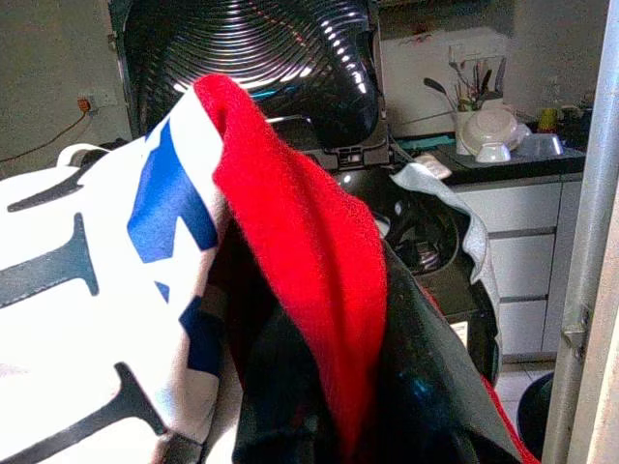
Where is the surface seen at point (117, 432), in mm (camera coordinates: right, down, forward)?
(-32, 35, 66)

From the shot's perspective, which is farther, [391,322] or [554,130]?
[554,130]

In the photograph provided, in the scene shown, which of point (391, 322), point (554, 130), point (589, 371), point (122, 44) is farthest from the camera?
point (554, 130)

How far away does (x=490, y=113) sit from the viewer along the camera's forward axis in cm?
99.7

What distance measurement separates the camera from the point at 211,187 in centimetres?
6.0

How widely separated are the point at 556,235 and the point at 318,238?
3.330 feet

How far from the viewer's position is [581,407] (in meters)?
0.350

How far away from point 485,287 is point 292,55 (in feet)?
1.552

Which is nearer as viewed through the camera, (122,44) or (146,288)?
(146,288)

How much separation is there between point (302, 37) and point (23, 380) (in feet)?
2.184

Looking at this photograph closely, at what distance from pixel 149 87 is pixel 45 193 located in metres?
0.661

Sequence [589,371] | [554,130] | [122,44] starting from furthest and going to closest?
[554,130], [122,44], [589,371]

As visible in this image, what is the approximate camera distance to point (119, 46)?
665 mm

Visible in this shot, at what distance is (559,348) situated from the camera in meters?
0.372

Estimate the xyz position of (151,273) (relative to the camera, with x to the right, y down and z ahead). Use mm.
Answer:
(-25, 8, 63)

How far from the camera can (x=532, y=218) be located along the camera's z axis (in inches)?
34.89

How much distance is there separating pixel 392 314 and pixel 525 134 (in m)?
1.072

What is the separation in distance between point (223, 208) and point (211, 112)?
0.049 ft

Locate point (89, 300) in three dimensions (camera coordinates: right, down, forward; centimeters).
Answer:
(-3.7, 1.3, 6.8)

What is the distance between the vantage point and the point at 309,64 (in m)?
0.653

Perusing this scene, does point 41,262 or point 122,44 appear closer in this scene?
point 41,262

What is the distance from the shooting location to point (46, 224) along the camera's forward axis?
8.0 cm

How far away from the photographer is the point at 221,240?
6.4 centimetres
